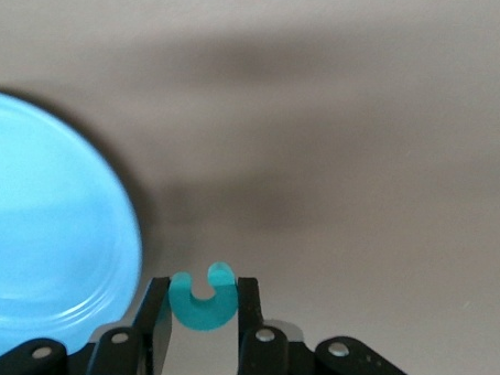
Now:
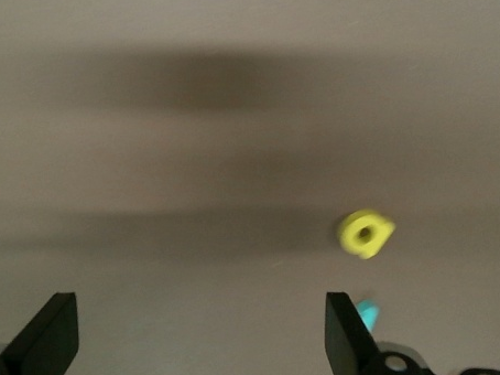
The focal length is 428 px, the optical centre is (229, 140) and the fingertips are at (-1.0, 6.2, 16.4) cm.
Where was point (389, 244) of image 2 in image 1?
out of view
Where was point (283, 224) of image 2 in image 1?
[471, 272]
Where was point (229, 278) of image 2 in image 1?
[426, 318]
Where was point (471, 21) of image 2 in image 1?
out of view
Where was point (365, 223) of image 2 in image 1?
out of view
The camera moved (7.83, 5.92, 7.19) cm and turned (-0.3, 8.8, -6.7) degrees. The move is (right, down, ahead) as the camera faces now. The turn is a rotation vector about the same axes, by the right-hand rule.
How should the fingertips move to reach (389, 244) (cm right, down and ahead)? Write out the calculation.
In image 1: out of view, so can't triangulate
Estimated depth ≈ 25.6 cm
Right of the camera = (x − centre x) × depth ÷ focal length = (389 − 229) × 25.6 ÷ 428 = 9.6 cm
Down from the camera = (y − centre y) × depth ÷ focal length = (244 − 140) × 25.6 ÷ 428 = 6.2 cm
Offset = (right, down, depth) − fingertips = (9.6, 6.2, 25.6) − (-1.0, 6.2, 16.4) = (10.6, 0.0, 9.2) cm
Between the fingers? no
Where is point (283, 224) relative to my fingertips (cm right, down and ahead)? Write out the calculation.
In image 1: (471, 272)
Lens distortion: small
With the camera's turn undone = (471, 272) rotated by (0.3, -8.8, 6.7) degrees = (375, 283)
Shift in x = 375 − 283 = 92 px
Pixels from centre = 375 − 229 = 146 px
Depth = (focal length × move right − pixels from centre × move ahead) ÷ shift = (428 × 7.83 − 146 × 7.19) ÷ 92 = (3351.24 − 1049.74) ÷ 92 = 2301.5 ÷ 92 = 25.0 cm
Right of the camera = (x − centre x) × depth ÷ focal length = (283 − 229) × 25.0 ÷ 428 = 3.2 cm
Down from the camera = (y − centre y) × depth ÷ focal length = (224 − 140) × 25.0 ÷ 428 = 4.9 cm
Offset = (right, down, depth) − fingertips = (3.2, 4.9, 25.0) − (-1.0, 6.2, 16.4) = (4.2, -1.3, 8.6) cm
Between the fingers? no
